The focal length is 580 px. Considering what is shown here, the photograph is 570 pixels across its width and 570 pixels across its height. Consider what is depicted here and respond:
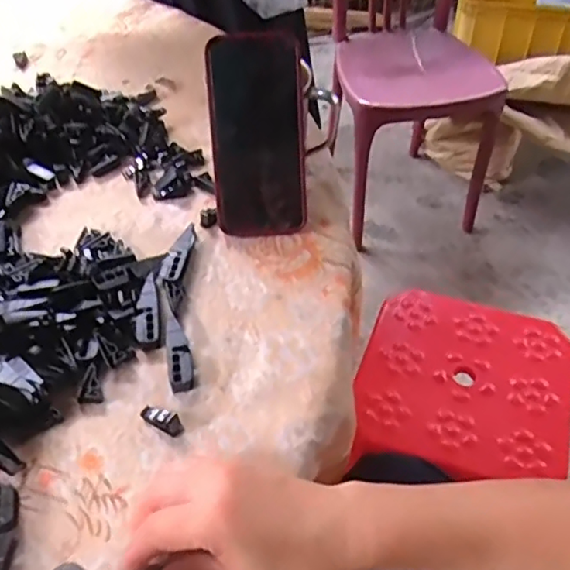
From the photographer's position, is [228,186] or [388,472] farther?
[388,472]

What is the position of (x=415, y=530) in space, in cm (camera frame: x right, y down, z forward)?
(7.0, 13.2, 31.4)

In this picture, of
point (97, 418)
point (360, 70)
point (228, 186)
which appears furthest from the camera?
point (360, 70)

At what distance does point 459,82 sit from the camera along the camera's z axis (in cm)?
121.0

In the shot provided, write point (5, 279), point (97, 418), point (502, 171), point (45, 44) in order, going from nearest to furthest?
point (97, 418) < point (5, 279) < point (45, 44) < point (502, 171)

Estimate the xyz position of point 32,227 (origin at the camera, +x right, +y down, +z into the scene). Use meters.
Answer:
(-0.219, -0.050, 0.506)

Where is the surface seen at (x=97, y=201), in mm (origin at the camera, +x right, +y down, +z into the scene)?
(-171, -76, 532)

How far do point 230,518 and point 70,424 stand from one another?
5.97 inches

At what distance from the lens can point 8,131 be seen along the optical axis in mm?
541

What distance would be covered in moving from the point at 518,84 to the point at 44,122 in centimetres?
114.0

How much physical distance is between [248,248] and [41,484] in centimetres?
23.6

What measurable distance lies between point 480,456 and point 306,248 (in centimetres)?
36.8

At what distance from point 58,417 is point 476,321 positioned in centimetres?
60.0

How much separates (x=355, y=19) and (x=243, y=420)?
169.7 cm

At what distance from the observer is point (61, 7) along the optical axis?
77.1 cm

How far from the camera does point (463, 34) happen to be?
58.79 inches

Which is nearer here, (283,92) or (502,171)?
(283,92)

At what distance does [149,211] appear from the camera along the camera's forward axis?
0.522 m

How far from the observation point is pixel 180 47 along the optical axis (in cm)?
70.0

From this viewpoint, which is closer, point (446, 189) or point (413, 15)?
point (446, 189)

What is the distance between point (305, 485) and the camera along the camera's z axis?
1.075 feet

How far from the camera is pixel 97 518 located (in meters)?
0.351

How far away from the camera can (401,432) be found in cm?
71.7
